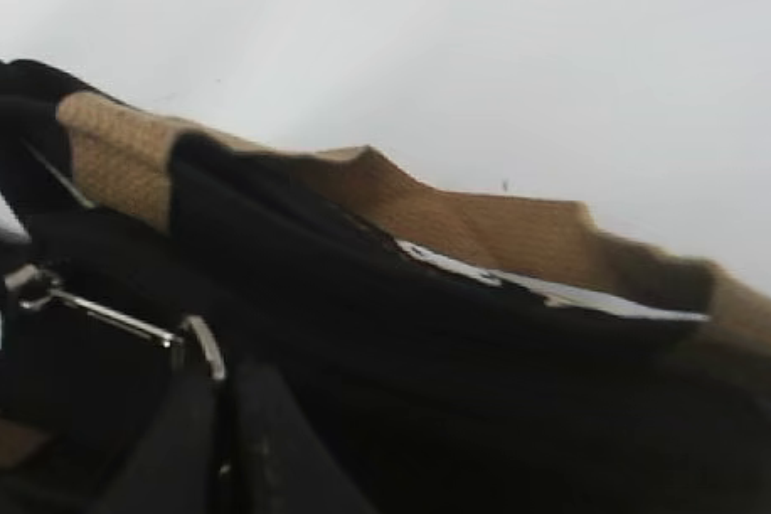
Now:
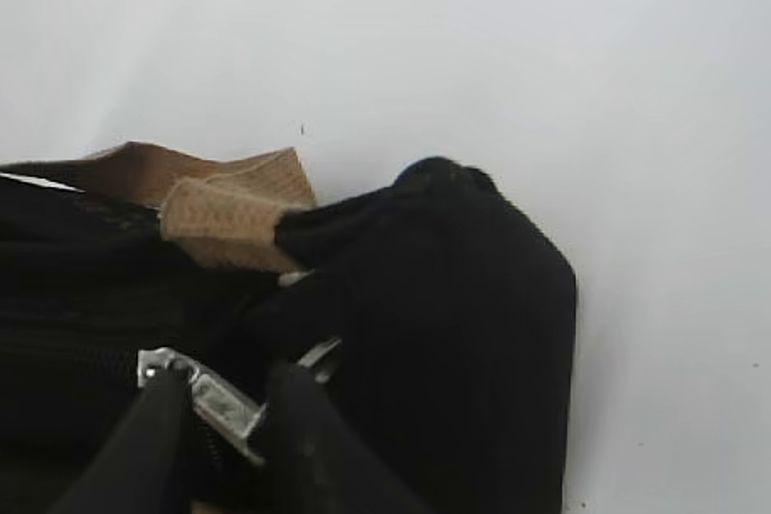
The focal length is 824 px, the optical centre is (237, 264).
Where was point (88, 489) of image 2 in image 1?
on the gripper
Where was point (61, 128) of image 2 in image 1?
[229, 113]
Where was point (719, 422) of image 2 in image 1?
out of view
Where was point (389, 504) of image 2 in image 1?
on the gripper
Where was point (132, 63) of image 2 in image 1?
[319, 59]
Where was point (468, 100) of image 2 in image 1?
[707, 176]
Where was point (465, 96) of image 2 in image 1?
[704, 171]
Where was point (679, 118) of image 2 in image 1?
out of view
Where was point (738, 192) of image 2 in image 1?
out of view
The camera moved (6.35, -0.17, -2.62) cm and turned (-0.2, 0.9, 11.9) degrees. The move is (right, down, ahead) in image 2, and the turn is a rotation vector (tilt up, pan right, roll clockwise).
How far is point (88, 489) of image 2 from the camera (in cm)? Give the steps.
Match in image 1: it moves with the camera, so can't triangulate
Depth ≈ 8.6 cm
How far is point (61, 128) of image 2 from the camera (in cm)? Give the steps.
Match in image 1: (229, 113)
Lens distortion: small
With the camera's turn undone = (229, 113) rotated by (0.2, -0.9, -11.9) degrees = (185, 116)
Parallax in x = 185 - 61 = 124 px
Pixels from centre = 185 - 237 = -52 px
Depth = (focal length * move right - pixels from centre * move ahead) / parallax = (824 * 6.35 - (-52) * (-2.62)) / 124 = (5232.4 - 136.24) / 124 = 5096.16 / 124 = 41.1 cm
